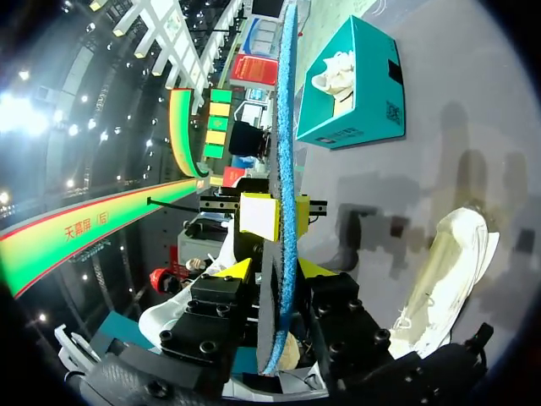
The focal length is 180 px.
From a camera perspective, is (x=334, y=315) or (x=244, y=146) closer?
(x=334, y=315)

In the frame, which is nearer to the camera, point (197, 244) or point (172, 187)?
point (197, 244)

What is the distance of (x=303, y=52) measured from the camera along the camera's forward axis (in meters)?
4.005

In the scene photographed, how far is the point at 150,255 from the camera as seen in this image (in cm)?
657.0

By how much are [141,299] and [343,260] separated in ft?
32.104

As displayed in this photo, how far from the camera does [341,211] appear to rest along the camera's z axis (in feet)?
1.696

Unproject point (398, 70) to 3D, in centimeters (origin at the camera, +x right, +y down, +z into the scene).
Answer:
(28.9, -28.9, 26.4)

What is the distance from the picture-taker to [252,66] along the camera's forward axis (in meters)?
6.038

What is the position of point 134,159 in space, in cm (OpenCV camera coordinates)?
(-541.5, -137.2, 531.9)

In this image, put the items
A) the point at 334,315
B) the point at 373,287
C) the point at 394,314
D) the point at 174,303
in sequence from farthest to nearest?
the point at 174,303 > the point at 373,287 > the point at 394,314 > the point at 334,315

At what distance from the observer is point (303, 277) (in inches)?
3.35

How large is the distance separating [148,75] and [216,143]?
14.719 feet

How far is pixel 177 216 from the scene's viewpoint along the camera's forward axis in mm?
7106

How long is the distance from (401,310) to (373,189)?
283 millimetres

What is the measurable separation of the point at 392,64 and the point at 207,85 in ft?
29.281

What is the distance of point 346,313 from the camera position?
62 millimetres

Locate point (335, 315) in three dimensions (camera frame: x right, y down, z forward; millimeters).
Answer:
(27, 53, 62)

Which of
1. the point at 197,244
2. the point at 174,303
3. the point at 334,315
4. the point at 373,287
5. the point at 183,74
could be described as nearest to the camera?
the point at 334,315

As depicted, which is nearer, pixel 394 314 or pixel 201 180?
pixel 394 314

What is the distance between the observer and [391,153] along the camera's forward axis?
1.074 ft

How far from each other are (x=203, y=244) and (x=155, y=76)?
6615mm

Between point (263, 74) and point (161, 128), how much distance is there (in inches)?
193.45

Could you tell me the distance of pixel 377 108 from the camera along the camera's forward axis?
0.265 meters
